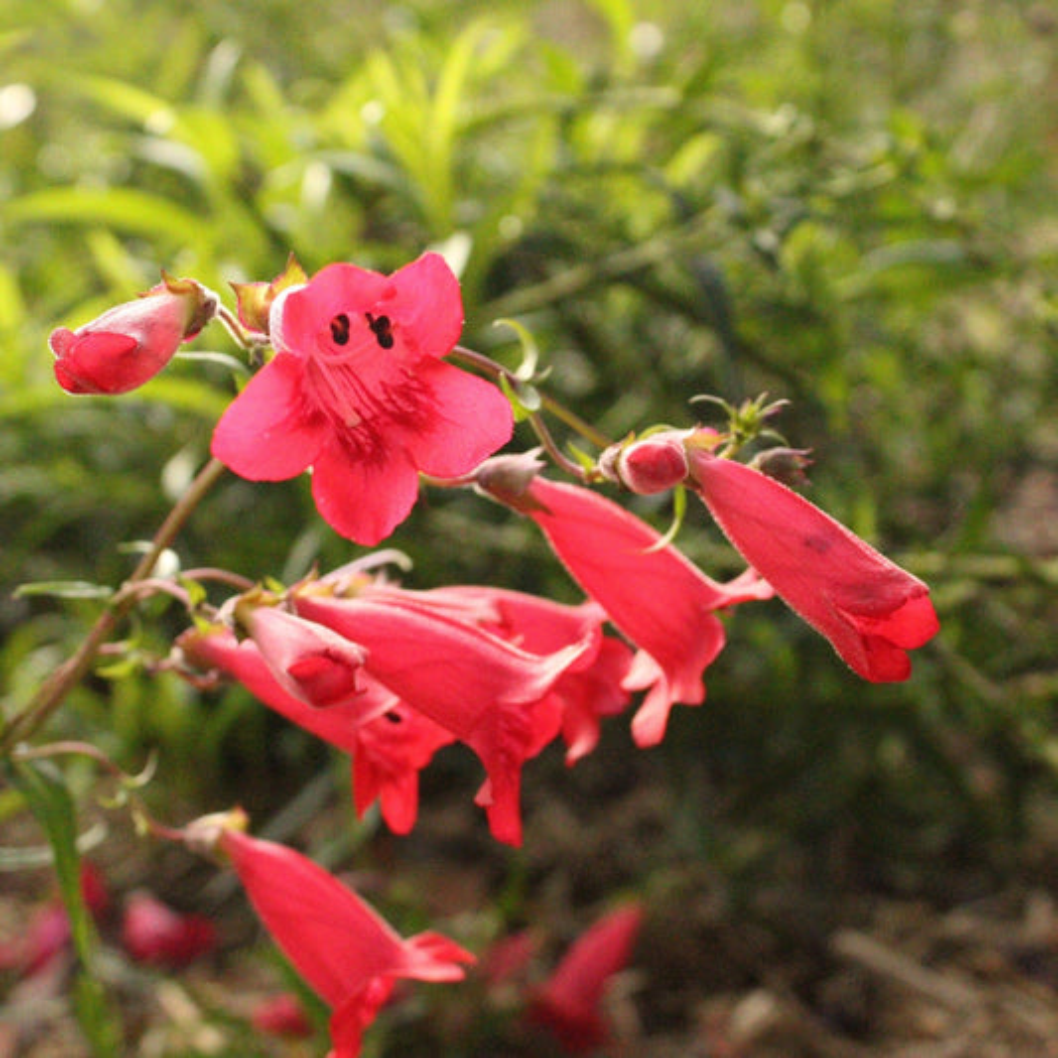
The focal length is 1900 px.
is the surface at [312, 660] closer than 8 cm to the camera
(Y/N)

N

Report the depth value at the pink flower bud at [132, 338]. Use centimetres. Tell me briefly.

17.8 cm from the camera.

What distance separates the surface at [401, 775] from the camera? Use centimetres. Tell me briefly.

About 20.8 cm from the camera.

need distance the surface at [124, 326] to the surface at [312, 660]
Use centimetres. Tell me briefly.

Just about 3.6 cm.

